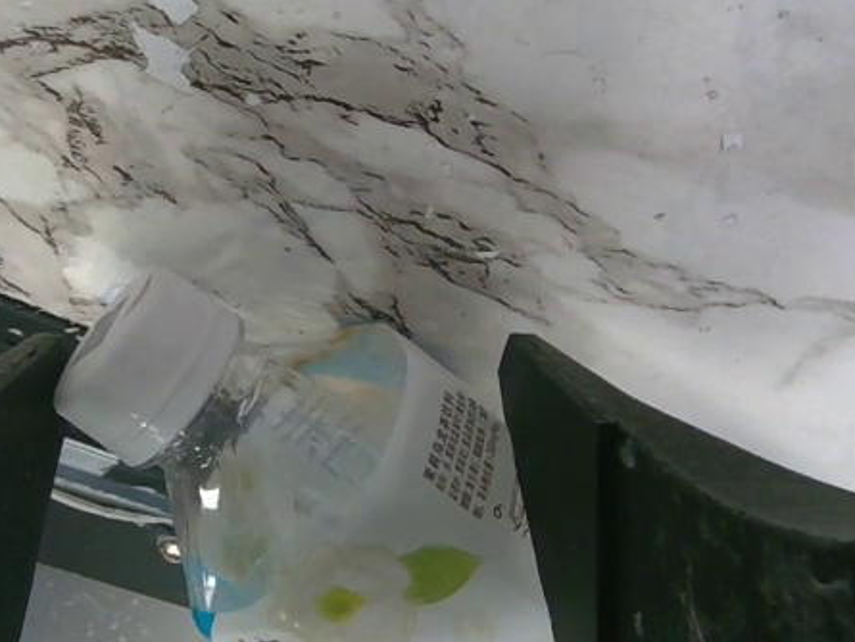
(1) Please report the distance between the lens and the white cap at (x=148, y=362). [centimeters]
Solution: 12.8 cm
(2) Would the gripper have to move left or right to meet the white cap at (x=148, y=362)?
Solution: left
